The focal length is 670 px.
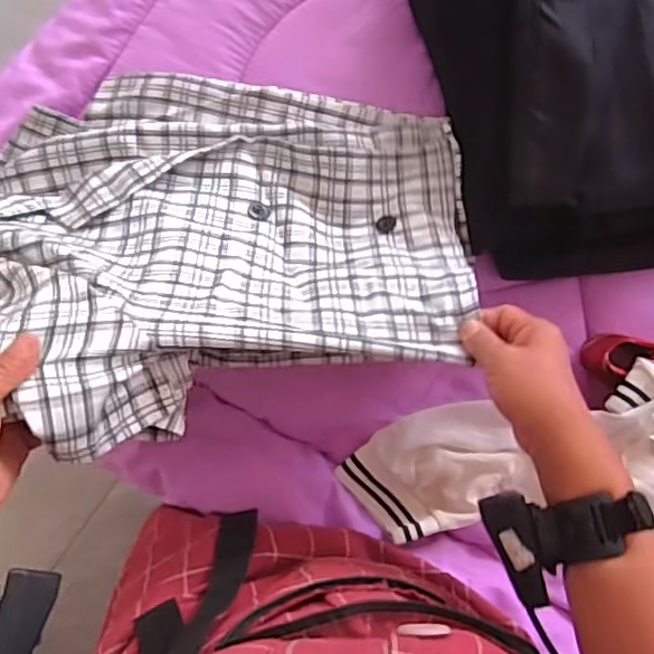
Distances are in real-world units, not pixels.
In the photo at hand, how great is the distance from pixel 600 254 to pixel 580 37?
18.5cm

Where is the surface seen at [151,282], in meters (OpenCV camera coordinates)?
(-0.129, -0.034, 0.502)

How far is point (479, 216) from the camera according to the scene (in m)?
0.58

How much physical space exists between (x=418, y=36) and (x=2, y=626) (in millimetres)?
574

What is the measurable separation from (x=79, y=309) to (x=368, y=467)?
295mm

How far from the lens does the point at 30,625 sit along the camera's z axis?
15.21 inches

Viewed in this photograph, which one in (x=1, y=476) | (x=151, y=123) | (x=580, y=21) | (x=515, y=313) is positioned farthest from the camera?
(x=151, y=123)

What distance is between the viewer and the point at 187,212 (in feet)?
1.85

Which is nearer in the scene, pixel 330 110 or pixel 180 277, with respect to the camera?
pixel 180 277

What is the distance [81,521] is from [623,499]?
3.278 ft

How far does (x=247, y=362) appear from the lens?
503 mm

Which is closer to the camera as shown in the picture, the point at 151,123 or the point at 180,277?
the point at 180,277

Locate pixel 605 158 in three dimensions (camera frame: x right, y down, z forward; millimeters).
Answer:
(225, -137, 527)

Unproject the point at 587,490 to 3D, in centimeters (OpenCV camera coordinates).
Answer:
(15.8, 9.8, 40.1)

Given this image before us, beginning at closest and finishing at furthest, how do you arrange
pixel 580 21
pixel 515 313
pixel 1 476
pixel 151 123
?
pixel 1 476 → pixel 515 313 → pixel 580 21 → pixel 151 123

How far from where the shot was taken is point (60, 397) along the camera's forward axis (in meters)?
0.41

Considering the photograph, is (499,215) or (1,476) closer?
(1,476)

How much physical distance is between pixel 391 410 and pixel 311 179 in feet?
0.74

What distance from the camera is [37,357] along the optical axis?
16.42 inches

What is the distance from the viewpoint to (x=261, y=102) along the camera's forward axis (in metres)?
0.61

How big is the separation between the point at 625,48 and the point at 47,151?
504 mm

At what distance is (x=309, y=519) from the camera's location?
1.997 feet

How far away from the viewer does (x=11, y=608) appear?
38.1 centimetres
